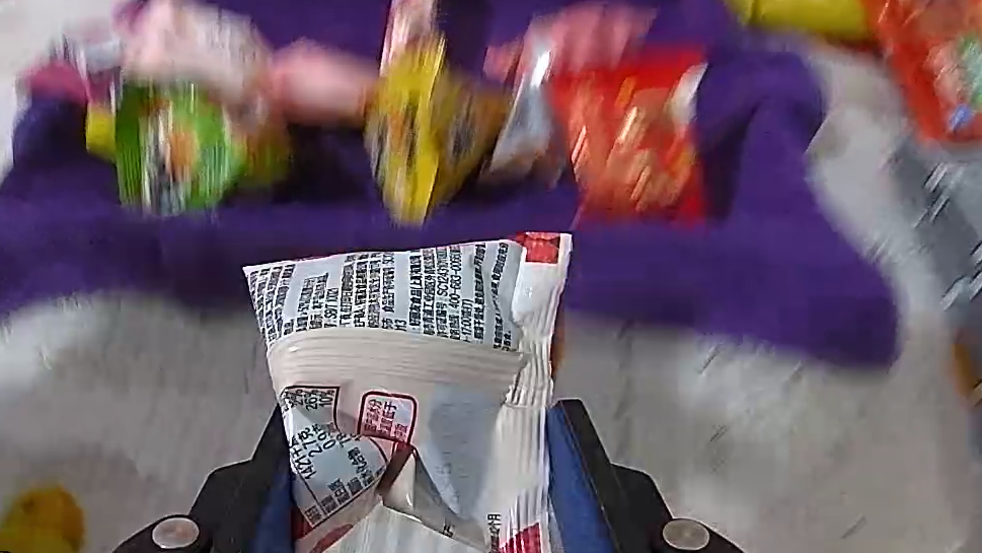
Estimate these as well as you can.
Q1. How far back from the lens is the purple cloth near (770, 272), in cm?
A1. approximately 17.9 cm

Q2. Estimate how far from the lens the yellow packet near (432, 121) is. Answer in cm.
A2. approximately 20.7 cm

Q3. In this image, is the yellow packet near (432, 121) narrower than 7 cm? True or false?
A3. true

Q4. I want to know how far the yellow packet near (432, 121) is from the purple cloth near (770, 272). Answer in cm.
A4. approximately 12.3 cm

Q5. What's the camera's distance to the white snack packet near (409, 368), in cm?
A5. approximately 11.5 cm

